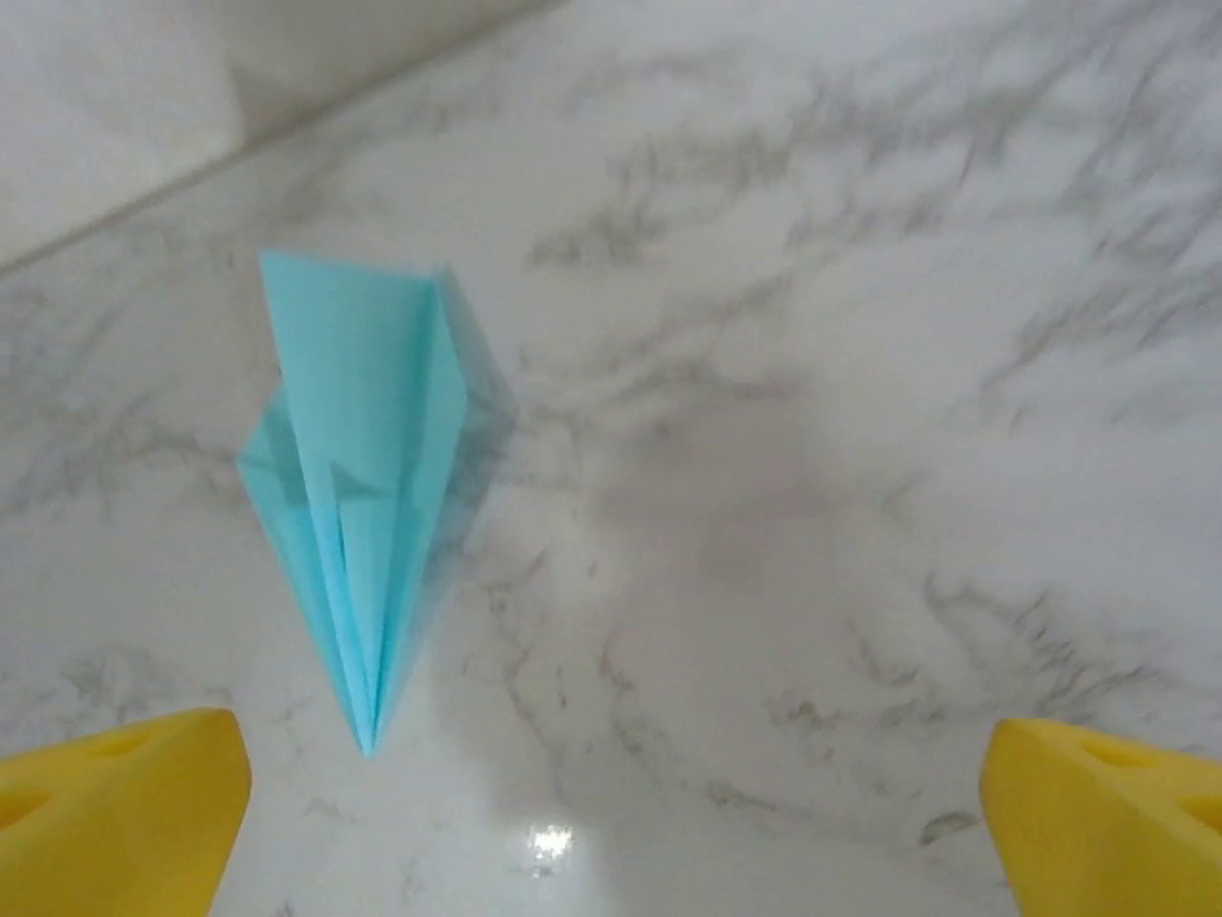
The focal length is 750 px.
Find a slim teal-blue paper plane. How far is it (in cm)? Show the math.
Location: (346, 463)
Edge pixels: (336, 694), (381, 273)
Apparent size = √((381 − 336)² + (694 − 273)²) = 423 px
Actual size ≈ 17.7 cm
Depth = focal length × actual size ÷ apparent size = 750 × 17.7 ÷ 423 = 31.4 cm
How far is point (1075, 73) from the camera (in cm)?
24.7
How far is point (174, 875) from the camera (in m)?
0.081
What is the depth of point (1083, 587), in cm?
19.2
